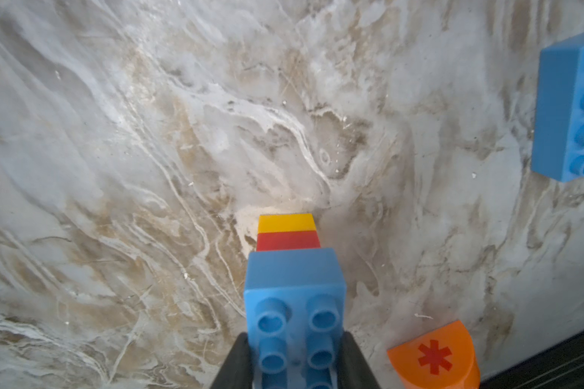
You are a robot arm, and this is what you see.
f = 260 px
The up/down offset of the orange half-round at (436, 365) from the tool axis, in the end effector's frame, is 10.0 centimetres down.
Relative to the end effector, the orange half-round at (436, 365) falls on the right.
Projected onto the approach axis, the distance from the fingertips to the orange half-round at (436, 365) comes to 5.8 centimetres.
